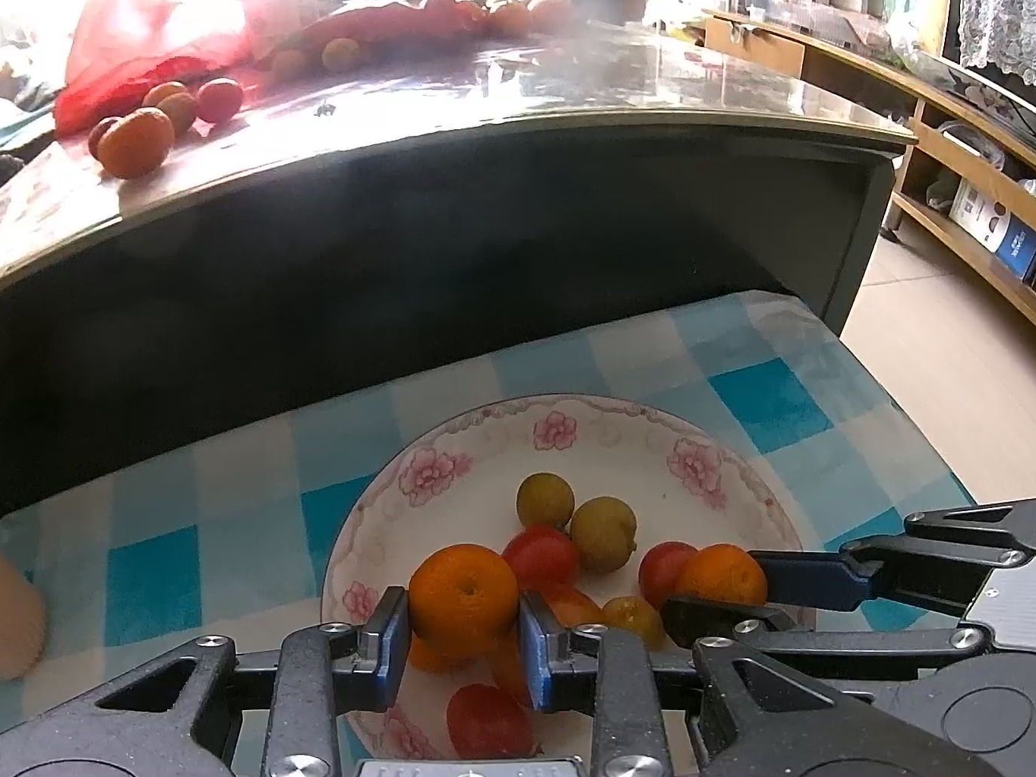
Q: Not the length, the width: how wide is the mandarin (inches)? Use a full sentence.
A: The true width of the mandarin is 1.2 in.
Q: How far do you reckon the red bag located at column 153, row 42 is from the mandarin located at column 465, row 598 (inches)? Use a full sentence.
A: The vector from the red bag to the mandarin has a length of 25.5 in.
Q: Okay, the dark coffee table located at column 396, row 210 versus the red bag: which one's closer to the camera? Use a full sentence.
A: Comparing the dark coffee table and the red bag, the smaller distance from the camera belongs to the dark coffee table.
